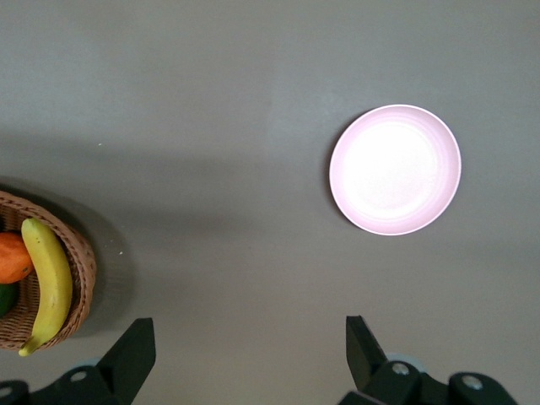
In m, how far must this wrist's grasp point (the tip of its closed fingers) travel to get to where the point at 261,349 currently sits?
0.458

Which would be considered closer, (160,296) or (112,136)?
(112,136)

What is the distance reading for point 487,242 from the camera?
0.533m

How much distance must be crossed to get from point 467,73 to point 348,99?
0.182 meters

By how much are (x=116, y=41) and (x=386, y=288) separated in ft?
1.899

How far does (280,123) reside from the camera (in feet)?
1.644

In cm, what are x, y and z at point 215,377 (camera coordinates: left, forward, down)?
(10.2, 58.8, 31.5)

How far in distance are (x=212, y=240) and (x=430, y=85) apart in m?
0.416

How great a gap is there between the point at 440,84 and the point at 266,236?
0.355 m

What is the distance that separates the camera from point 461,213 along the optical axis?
1.721ft

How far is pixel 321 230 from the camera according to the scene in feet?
1.748

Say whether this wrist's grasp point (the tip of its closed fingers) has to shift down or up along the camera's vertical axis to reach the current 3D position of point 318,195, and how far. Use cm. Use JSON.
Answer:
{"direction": "up", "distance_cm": 7.3}

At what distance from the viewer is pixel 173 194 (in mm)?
524

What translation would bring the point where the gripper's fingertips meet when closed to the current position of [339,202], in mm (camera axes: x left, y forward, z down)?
(-115, 339, -61)

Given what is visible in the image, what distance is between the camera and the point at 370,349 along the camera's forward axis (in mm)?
117

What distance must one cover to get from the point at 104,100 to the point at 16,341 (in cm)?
40.2

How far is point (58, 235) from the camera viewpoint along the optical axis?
1.525 feet

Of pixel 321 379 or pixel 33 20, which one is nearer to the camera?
pixel 33 20

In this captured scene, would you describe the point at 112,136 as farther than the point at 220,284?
No

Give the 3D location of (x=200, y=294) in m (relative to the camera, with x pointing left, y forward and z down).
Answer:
(0.122, 0.557, 0.154)

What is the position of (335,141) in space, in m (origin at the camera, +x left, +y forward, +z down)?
(-0.098, 0.505, -0.097)

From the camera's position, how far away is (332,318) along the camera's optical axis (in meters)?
0.563

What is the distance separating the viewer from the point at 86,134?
0.507m

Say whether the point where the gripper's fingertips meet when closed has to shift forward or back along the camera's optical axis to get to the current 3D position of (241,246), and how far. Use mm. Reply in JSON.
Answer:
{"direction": "forward", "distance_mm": 376}

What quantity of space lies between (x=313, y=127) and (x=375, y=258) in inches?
9.33
